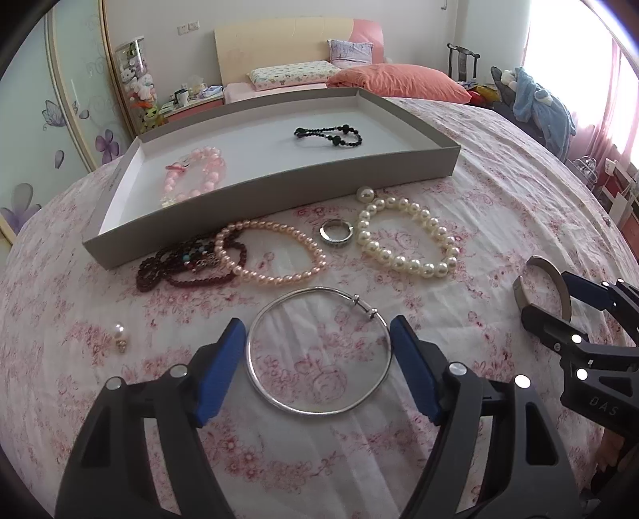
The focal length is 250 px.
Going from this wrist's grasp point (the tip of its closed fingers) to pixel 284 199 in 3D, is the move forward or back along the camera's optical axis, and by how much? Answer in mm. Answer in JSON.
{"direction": "forward", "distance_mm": 33}

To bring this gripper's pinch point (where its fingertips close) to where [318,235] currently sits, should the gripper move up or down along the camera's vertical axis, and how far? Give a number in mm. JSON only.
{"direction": "up", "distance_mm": 51}

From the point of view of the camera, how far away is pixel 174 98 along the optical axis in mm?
1405

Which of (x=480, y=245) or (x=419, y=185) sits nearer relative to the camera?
(x=480, y=245)

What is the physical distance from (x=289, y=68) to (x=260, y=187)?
1900mm

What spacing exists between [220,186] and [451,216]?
0.194 meters

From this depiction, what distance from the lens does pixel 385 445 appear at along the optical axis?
0.086m

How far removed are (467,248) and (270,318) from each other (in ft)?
0.464

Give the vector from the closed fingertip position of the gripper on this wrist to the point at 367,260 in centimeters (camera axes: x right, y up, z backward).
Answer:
(3.0, 3.5, -1.9)

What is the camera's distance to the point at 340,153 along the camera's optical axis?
0.735ft

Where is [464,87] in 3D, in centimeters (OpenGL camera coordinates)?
(137.3, 163.4, -156.5)

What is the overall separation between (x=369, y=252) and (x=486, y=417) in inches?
4.79

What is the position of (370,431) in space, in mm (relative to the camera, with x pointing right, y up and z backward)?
(24, -78, -91)

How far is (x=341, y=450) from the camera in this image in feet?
0.281

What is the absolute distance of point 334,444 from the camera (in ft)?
0.287

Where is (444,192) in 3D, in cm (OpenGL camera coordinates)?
(11.2, 6.1, -19.2)

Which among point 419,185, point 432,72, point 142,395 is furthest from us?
point 432,72

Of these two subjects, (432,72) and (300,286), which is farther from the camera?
(432,72)

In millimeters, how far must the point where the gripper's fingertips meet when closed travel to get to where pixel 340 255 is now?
45

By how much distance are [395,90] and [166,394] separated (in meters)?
1.269

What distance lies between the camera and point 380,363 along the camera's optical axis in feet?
0.364

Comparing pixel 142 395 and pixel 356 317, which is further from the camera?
pixel 356 317

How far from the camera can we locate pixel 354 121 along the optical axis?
0.277 metres

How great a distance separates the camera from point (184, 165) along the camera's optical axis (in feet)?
0.700

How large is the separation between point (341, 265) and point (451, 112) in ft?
1.386

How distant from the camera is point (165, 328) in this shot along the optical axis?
120 mm

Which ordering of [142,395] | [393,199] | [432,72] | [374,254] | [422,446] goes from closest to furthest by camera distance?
[142,395], [422,446], [374,254], [393,199], [432,72]
